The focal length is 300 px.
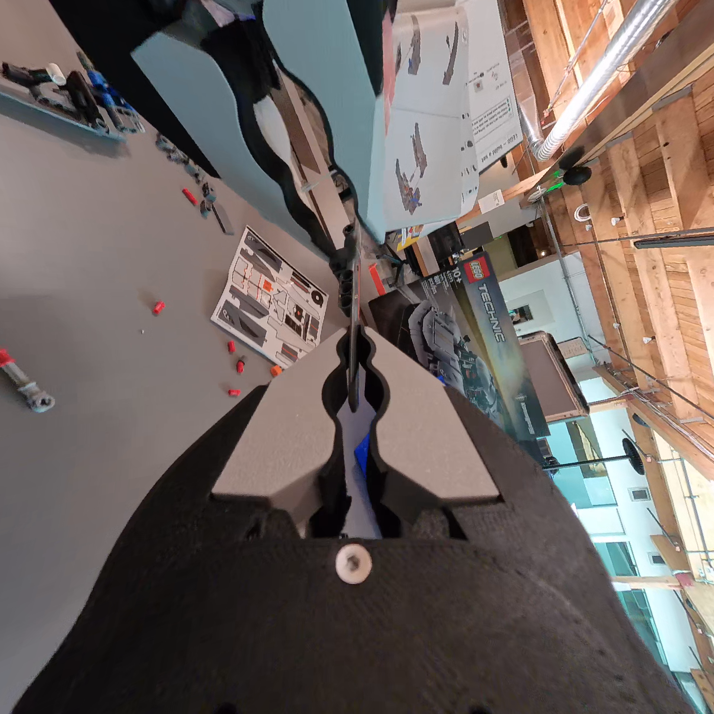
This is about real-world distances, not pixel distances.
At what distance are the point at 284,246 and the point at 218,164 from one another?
33.3cm

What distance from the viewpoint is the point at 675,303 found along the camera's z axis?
4539 mm

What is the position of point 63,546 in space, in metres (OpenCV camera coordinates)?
(-0.154, 0.099, 0.157)

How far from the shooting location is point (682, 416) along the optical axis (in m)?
4.950

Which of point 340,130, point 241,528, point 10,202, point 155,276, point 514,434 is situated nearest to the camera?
point 241,528

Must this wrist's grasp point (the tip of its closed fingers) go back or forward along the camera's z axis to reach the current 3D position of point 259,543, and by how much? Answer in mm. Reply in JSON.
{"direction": "back", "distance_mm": 100}

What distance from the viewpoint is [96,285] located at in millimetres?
208

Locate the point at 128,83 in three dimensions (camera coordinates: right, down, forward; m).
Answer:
(-0.077, -0.092, 0.101)

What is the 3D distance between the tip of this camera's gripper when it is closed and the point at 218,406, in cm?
17.5

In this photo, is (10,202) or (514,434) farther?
(514,434)

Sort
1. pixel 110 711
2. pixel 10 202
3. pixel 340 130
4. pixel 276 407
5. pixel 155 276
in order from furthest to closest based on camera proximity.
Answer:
pixel 155 276
pixel 10 202
pixel 340 130
pixel 276 407
pixel 110 711

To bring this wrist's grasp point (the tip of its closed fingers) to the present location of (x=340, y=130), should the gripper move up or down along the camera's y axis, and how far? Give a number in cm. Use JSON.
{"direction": "up", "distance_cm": 6.8}

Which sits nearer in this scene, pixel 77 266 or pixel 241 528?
pixel 241 528

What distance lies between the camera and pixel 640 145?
412.3 centimetres

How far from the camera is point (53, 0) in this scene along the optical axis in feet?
0.282

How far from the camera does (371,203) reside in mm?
133

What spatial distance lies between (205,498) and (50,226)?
242mm

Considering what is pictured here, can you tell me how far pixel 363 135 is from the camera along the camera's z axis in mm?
110

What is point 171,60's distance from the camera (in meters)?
0.095

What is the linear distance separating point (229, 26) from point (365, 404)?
459 mm

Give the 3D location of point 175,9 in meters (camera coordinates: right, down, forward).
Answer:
(-0.056, -0.108, 0.093)

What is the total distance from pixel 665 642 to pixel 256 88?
8.032 m

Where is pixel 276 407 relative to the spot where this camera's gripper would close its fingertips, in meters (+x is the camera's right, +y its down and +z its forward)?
(-0.023, 0.029, -0.067)

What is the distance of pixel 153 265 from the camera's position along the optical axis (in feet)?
0.819

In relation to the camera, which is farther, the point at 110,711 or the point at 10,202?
the point at 10,202

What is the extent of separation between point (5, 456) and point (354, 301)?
0.622 ft

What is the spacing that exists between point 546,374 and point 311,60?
917 millimetres
